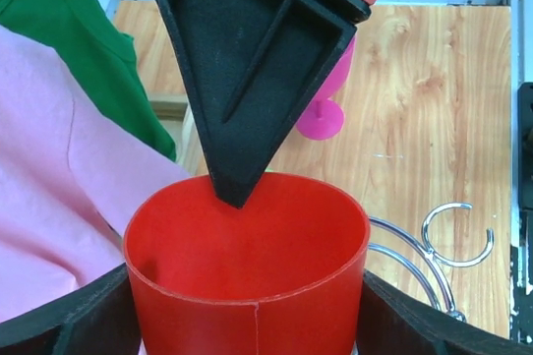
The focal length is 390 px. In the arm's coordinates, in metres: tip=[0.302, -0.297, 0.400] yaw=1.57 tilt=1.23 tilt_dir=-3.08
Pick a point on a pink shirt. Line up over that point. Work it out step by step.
Pink shirt: at (33, 172)
Spot straight below the gripper: (260, 283)
Error right in the picture ≈ -0.178 m
Error up in the picture ≈ 0.095 m
Picture right, in the arm's axes = (cos(yaw), sin(yaw)) = (cos(1.57), sin(1.57)) = (0.001, 1.000)
Picture up, in the arm's axes = (-sin(yaw), cos(yaw)) = (-1.000, 0.001)
Move = error right × picture right + error up × picture up = -0.178 × (0.001, 1.000) + 0.095 × (-1.000, 0.001) = (-0.095, -0.178) m
New position = tip + move = (0.302, -0.297) + (-0.095, -0.178) = (0.207, -0.475) m
Length of the move = √((-0.095)² + (-0.178)²) = 0.202 m
Lined up to begin with (within 0.02 m)? 0.202 ≥ 0.02, so no
